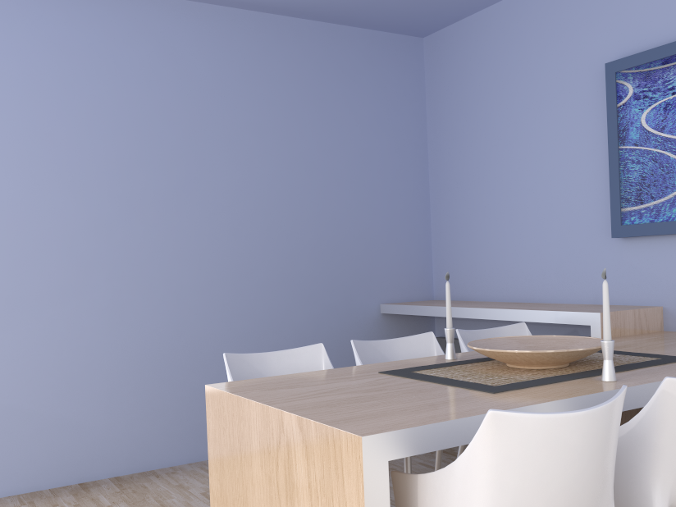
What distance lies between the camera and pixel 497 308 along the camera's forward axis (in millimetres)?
3933

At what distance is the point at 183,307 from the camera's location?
4219 mm

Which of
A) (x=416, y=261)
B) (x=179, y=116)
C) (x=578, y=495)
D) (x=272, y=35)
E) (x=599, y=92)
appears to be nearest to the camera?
(x=578, y=495)

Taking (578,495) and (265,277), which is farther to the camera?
(265,277)

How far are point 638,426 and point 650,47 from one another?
241 cm

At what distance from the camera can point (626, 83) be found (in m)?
3.66

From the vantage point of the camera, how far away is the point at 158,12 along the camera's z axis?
13.8 feet

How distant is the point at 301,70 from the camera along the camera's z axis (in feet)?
15.3

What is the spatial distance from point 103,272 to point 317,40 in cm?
202

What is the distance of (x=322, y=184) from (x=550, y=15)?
1691 mm

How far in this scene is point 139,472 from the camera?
4.04 metres

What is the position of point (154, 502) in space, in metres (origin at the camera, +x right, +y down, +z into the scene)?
(-0.89, 1.21, 3.50)

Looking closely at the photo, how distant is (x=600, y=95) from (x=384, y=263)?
1771 mm

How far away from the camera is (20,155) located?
12.5 ft

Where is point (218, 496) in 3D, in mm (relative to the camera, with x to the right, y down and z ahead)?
(-398, 812, 2410)

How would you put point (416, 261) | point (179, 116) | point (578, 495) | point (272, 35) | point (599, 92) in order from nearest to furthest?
point (578, 495) → point (599, 92) → point (179, 116) → point (272, 35) → point (416, 261)

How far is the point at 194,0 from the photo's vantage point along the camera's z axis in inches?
170

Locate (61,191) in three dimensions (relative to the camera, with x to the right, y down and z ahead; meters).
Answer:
(-1.48, -0.33, 3.91)

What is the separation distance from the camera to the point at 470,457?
1.55 metres

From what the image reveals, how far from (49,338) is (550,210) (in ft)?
9.37

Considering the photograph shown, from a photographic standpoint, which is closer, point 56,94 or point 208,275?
point 56,94

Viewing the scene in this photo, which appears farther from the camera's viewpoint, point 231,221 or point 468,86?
point 468,86

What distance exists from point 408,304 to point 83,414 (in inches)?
81.1
